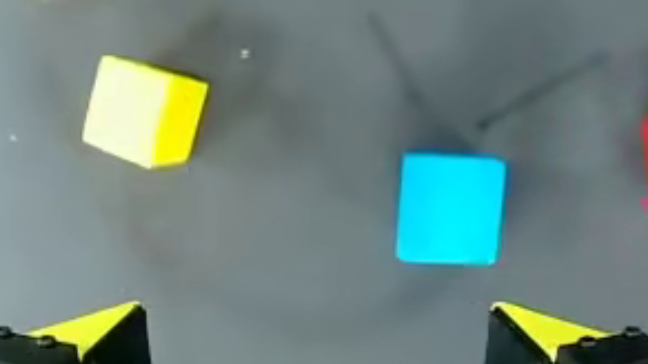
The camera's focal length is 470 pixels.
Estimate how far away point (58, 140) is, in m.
0.182
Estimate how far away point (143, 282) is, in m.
0.176
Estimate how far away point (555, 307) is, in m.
0.153
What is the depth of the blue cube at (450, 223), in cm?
13.4
